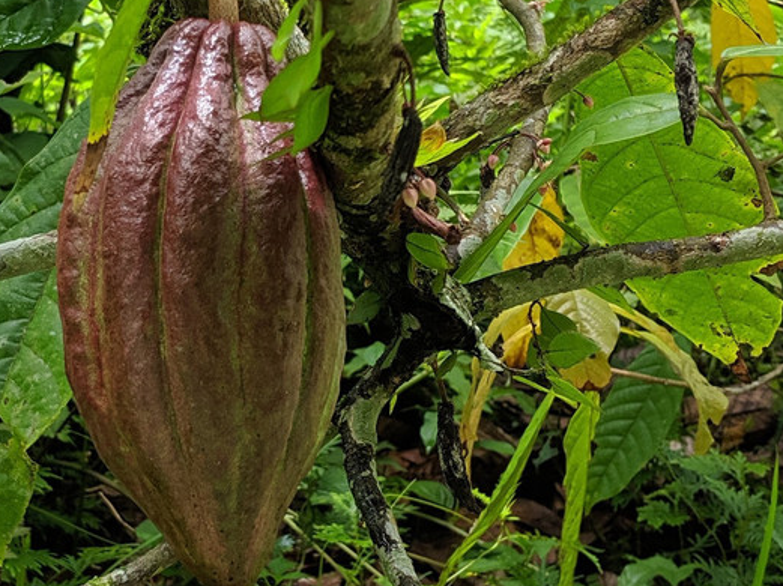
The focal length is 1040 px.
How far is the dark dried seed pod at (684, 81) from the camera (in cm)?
55.9
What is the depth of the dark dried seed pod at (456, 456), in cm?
66.7
